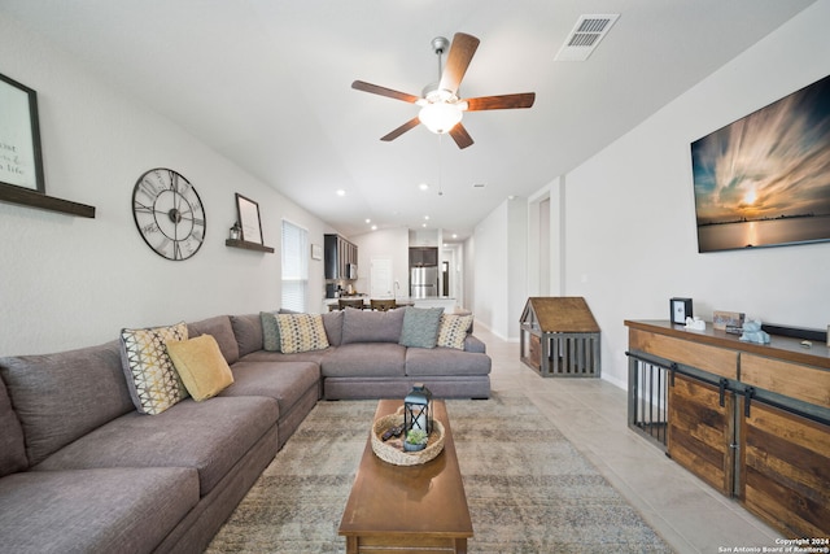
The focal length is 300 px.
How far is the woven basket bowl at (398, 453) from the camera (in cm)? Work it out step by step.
Edge pixels: (369, 440), (444, 440)
Real size ≈ 34.7 cm
Size in the image = 444 − 369 = 75 px
Distance = focal length × real size / size in the image = 300 × 34.7 / 75 = 138.8 cm
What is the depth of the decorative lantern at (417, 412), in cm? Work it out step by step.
Edge pixels: (424, 385), (426, 434)
Real size ≈ 26.0 cm
Size in the image = √((426 − 424)² + (434 − 385)²) = 49 px
Distance = focal length × real size / size in the image = 300 × 26.0 / 49 = 159.2 cm
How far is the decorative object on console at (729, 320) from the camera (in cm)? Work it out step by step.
Edge pixels: (712, 318), (745, 321)
Real size ≈ 22.0 cm
Size in the image = √((745 − 712)² + (321 − 318)²) = 33 px
Distance = focal length × real size / size in the image = 300 × 22.0 / 33 = 200.0 cm
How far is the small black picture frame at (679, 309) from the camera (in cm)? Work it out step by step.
Edge pixels: (681, 297), (681, 325)
Real size ≈ 21.5 cm
Size in the image = 325 − 297 = 28 px
Distance = focal length × real size / size in the image = 300 × 21.5 / 28 = 230.4 cm
